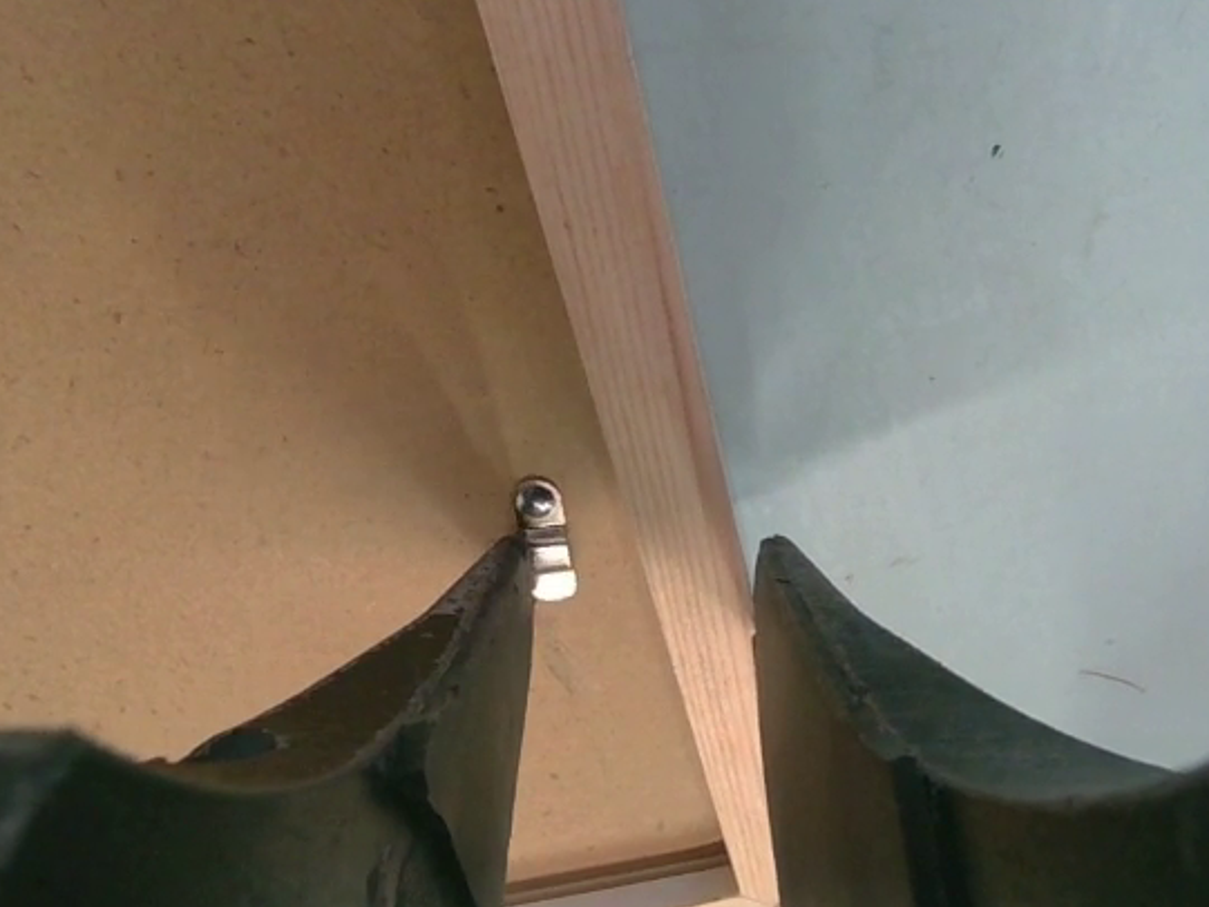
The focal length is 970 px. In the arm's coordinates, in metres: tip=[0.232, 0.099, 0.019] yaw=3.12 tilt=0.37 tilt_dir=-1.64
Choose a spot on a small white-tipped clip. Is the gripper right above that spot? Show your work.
Small white-tipped clip: at (535, 499)
Spot straight below the gripper: (641, 558)
Offset right in the picture ≈ -0.016 m
Offset up in the picture ≈ 0.007 m
Picture right, in the arm's axes = (cos(yaw), sin(yaw)) = (cos(3.12), sin(3.12)) = (-1.000, 0.022)
Picture up, in the arm's axes = (-sin(yaw), cos(yaw)) = (-0.022, -1.000)
Move = offset right × picture right + offset up × picture up = -0.016 × (-1.000, 0.022) + 0.007 × (-0.022, -1.000) = (0.016, -0.007) m
Target = tip + move = (0.232, 0.099) + (0.016, -0.007) = (0.248, 0.092) m
Length of the move = √(0.016² + (-0.007)²) = 0.017 m
Lined up (within 0.02 m)? 0.017 < 0.02, so yes
